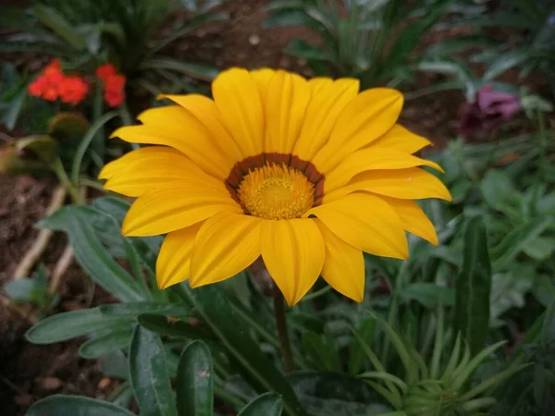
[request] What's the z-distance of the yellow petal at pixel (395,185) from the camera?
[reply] About 7.3in.
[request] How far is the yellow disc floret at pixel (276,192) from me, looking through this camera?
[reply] I'd estimate 8.1in.
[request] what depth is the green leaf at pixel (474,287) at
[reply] Around 8.5in.
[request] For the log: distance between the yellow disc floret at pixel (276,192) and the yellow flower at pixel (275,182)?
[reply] Around 0.1in.
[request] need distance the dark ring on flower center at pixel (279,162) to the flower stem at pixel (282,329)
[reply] Just about 1.6in.
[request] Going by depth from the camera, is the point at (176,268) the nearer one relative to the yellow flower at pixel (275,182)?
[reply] yes
